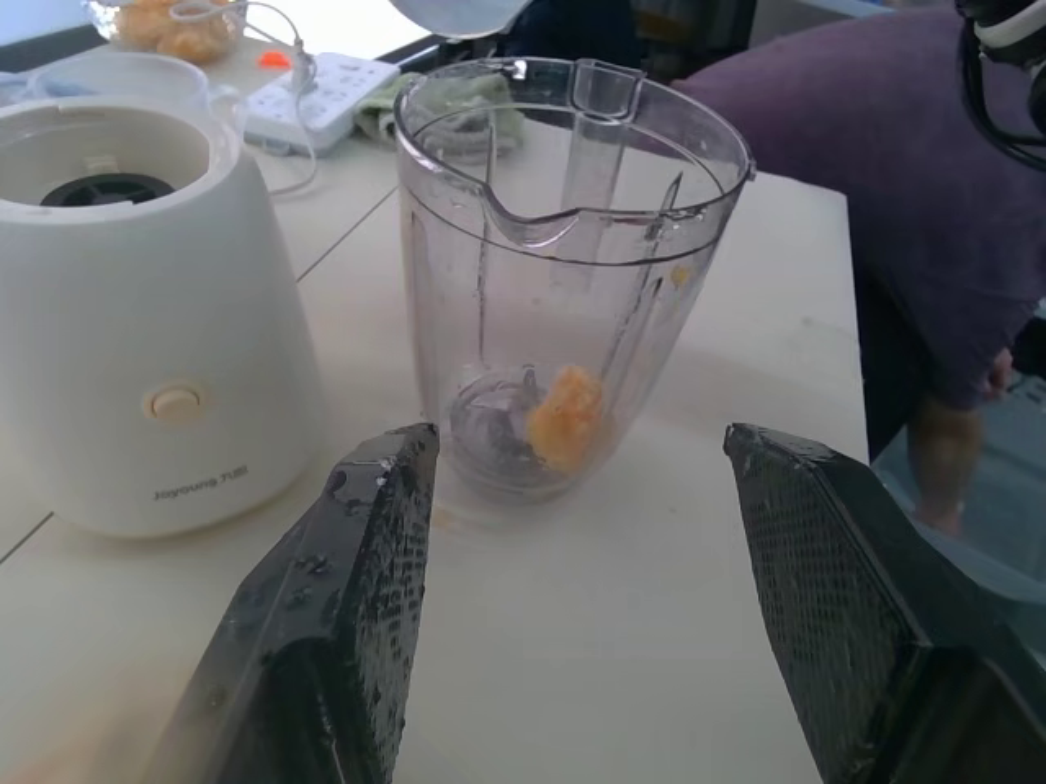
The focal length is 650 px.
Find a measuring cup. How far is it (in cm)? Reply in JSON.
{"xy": [572, 188], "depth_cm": 29.4}
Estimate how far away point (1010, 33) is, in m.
0.293
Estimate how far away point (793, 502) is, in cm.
7.9
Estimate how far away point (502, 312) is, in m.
0.225
